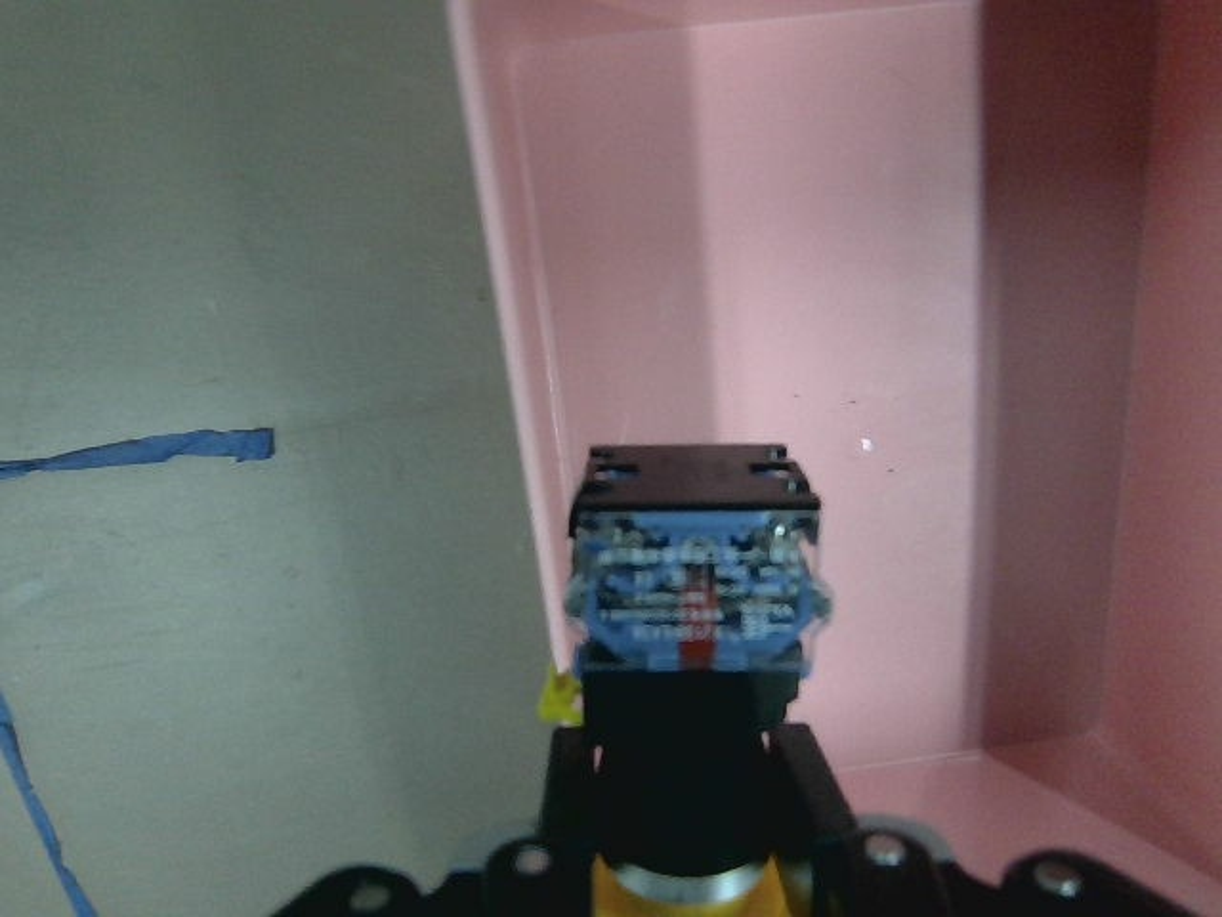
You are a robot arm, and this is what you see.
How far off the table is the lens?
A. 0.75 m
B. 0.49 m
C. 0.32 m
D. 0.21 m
C.
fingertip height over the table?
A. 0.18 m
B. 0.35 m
A.
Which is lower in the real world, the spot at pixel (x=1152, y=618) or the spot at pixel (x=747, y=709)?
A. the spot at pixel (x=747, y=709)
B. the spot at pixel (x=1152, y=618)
B.
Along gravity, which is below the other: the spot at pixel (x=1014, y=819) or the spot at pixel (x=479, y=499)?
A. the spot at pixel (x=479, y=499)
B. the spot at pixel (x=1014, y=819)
A.
